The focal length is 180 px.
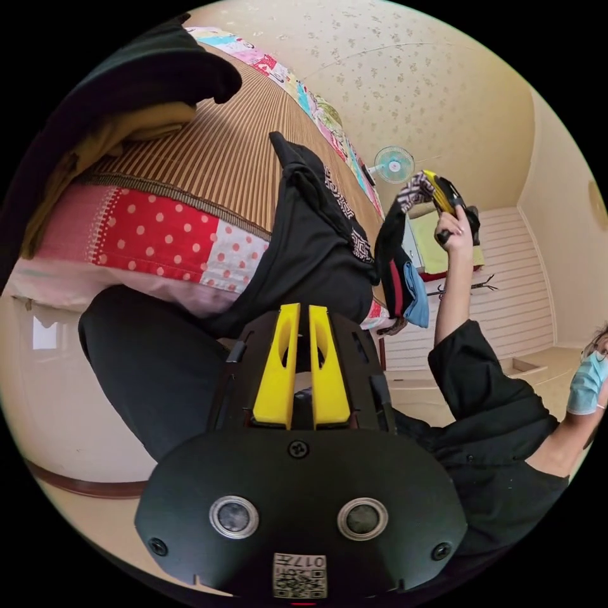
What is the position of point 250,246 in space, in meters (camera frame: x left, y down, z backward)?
(0.076, -0.086, -0.227)

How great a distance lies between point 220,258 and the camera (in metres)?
0.199

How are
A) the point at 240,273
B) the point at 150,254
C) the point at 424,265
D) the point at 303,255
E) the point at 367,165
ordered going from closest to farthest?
the point at 150,254, the point at 240,273, the point at 303,255, the point at 367,165, the point at 424,265

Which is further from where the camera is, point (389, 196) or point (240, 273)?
point (389, 196)

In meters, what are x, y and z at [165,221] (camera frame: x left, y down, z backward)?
(0.145, -0.091, -0.136)

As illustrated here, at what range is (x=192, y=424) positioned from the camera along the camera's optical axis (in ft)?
0.484

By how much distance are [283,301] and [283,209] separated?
158 mm

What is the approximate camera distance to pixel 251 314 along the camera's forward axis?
0.923 feet

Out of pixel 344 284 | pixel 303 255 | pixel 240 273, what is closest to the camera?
pixel 240 273

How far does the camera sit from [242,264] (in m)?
0.226

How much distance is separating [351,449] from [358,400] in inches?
0.89

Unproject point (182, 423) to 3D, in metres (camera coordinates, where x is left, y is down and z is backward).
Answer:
(0.133, 0.121, -0.140)

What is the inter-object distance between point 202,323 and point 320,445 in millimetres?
272

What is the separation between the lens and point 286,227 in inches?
10.68

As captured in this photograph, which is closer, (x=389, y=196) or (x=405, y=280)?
(x=405, y=280)

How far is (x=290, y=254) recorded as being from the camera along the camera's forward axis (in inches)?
11.15

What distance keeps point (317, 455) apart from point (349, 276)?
476 millimetres

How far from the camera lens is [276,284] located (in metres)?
0.285

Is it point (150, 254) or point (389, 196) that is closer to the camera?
point (150, 254)

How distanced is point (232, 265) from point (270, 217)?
108 millimetres

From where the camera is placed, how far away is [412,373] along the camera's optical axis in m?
2.614

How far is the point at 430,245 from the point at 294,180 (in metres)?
2.794

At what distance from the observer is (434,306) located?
2426mm
